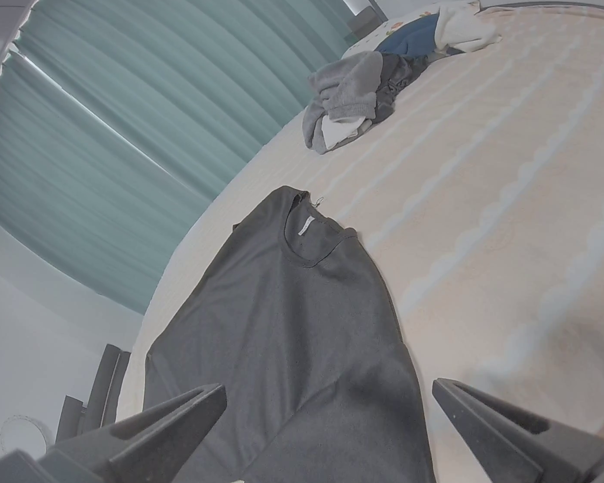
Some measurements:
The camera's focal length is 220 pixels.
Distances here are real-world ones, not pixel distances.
point-to-point distance the spot at (449, 447)–the spot at (288, 443): 12 centimetres.
farther from camera (the spot at (134, 132) vs the spot at (285, 472)): The spot at (134, 132).
estimated 3D distance, the spot at (134, 132) to the spot at (159, 356): 164 centimetres.
